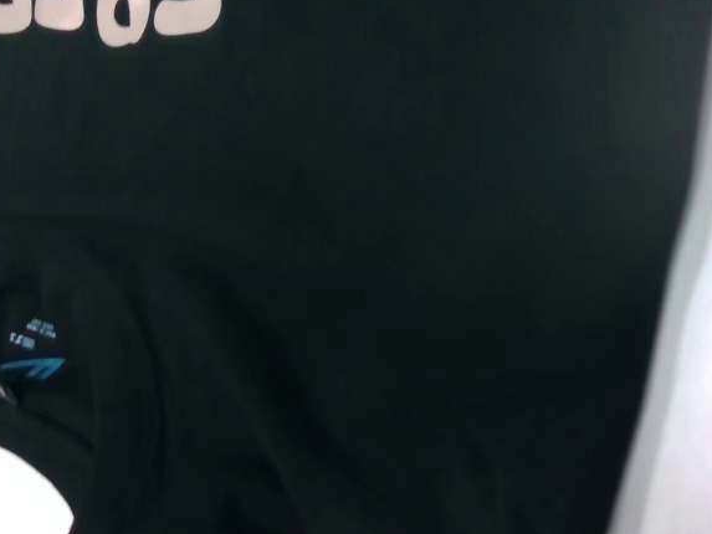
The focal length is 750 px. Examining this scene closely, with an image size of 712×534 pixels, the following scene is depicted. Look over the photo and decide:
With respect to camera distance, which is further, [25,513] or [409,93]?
[25,513]

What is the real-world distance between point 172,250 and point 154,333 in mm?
33

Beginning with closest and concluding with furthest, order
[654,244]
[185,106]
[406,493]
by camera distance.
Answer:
1. [654,244]
2. [406,493]
3. [185,106]

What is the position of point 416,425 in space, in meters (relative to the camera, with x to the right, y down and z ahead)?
(0.019, 0.049, 0.234)

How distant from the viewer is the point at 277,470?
0.854 ft

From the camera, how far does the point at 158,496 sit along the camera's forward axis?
0.29 m

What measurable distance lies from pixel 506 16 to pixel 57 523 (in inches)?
10.44

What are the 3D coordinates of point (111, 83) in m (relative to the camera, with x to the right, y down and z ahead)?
(-0.101, -0.075, 0.312)

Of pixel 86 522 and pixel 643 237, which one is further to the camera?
pixel 86 522

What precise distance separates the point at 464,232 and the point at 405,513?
0.09 metres

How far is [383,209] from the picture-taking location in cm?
24.1

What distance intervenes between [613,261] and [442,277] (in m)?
0.05

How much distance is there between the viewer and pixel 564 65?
0.699 feet

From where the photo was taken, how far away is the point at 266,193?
267 millimetres

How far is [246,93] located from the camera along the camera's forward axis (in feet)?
0.90

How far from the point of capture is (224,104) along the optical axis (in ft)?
0.92

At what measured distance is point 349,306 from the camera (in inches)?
9.69

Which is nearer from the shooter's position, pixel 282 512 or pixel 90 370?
pixel 282 512

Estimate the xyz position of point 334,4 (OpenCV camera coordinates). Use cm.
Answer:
(-0.7, -8.9, 25.6)

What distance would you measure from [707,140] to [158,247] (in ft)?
0.64

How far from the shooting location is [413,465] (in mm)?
236

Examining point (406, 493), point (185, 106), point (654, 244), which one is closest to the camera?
point (654, 244)

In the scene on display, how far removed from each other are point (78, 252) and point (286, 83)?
0.12m
